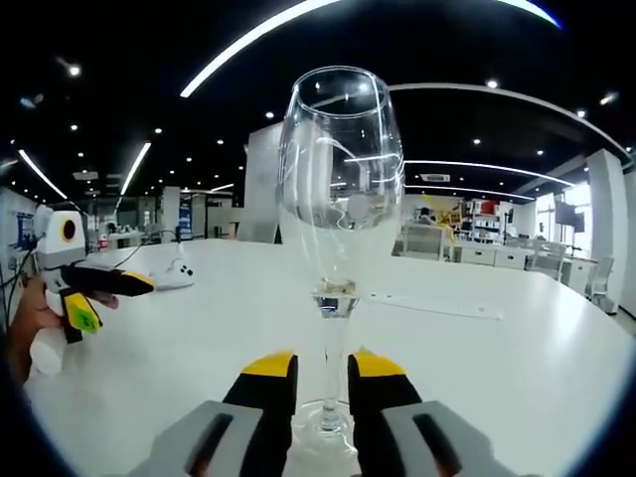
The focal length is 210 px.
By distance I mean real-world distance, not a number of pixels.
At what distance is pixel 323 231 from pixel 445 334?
0.942 feet

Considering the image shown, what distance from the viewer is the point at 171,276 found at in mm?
392

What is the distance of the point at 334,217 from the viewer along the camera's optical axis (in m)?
0.077

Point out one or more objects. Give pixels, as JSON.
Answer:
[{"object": "white table", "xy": [518, 348]}, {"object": "stemmed glass", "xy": [341, 209]}]

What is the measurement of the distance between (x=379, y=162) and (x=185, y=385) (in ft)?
0.773

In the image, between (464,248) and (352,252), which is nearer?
(352,252)

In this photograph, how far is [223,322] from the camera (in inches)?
11.08

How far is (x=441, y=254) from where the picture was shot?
1.705 meters

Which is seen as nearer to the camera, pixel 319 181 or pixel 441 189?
pixel 319 181

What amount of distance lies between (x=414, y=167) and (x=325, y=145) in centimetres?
509.2

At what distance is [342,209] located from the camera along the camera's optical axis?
0.251 feet

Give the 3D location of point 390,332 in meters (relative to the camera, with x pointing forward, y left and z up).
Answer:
(0.276, -0.100, -0.121)

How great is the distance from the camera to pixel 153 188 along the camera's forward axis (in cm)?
422.8

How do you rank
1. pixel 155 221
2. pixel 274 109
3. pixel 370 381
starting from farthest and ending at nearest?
1. pixel 155 221
2. pixel 274 109
3. pixel 370 381

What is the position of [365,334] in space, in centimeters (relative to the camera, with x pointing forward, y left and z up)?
(27.4, -6.2, -12.1)

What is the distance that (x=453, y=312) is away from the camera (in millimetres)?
326

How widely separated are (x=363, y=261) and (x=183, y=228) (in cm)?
602.4

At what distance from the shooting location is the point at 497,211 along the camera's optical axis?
11.257ft
